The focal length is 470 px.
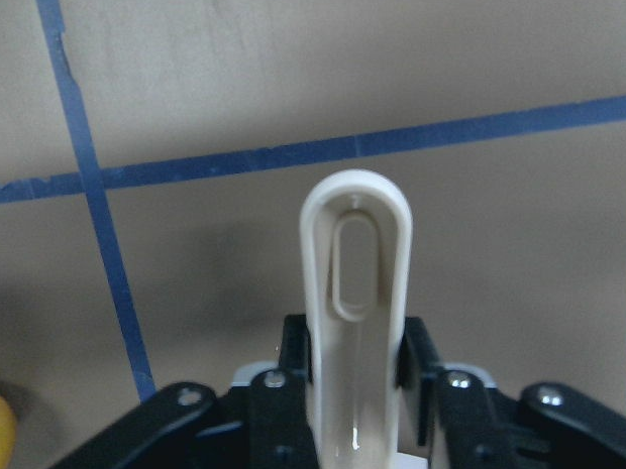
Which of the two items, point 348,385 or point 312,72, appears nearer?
point 348,385

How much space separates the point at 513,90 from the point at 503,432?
0.490 feet

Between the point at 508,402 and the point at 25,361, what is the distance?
232mm

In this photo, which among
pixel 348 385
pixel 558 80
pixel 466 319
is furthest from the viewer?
pixel 466 319

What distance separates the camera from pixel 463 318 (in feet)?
0.69

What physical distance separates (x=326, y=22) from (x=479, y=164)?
0.09 m

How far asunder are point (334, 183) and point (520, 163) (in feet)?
0.34

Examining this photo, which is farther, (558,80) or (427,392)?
(558,80)

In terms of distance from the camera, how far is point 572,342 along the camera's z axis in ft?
0.68

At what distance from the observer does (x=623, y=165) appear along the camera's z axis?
19.2 cm

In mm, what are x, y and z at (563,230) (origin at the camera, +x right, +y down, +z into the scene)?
(108, -2, 200)

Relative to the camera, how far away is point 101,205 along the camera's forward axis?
21.7 centimetres

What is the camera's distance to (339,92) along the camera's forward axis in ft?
0.65

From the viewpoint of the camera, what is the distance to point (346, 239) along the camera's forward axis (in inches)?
8.31

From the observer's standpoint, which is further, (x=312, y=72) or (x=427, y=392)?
(x=312, y=72)

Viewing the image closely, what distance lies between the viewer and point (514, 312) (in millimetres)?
208

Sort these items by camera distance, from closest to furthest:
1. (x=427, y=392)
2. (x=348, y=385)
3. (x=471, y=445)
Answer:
(x=471, y=445) < (x=427, y=392) < (x=348, y=385)

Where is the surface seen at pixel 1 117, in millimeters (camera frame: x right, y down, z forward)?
(-143, -54, 215)

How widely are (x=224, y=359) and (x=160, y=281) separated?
0.159ft

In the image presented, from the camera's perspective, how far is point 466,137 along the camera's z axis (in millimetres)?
196

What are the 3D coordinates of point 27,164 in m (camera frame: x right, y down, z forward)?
(-0.132, -0.032, 0.218)

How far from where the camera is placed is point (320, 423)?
160mm

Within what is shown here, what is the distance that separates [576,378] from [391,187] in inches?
5.73
